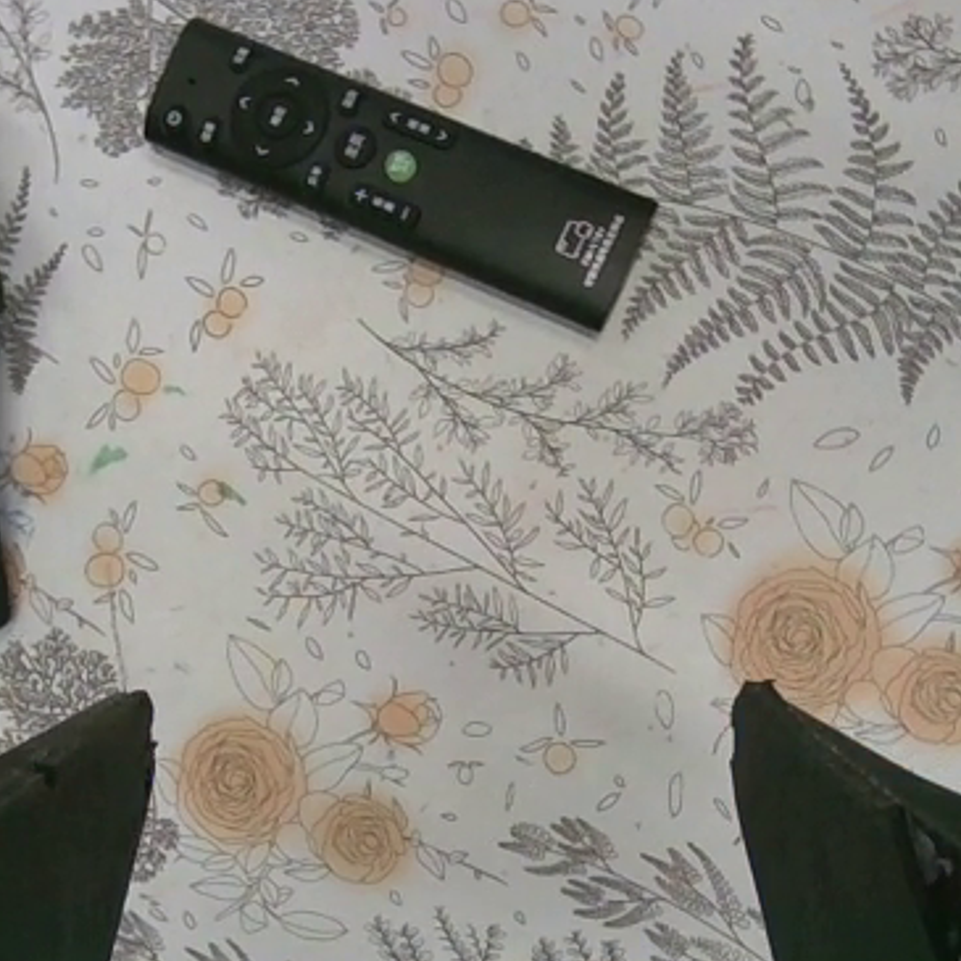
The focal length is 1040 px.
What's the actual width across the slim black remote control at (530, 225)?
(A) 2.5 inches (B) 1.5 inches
(B) 1.5 inches
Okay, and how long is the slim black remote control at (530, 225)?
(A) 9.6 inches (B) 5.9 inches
(B) 5.9 inches
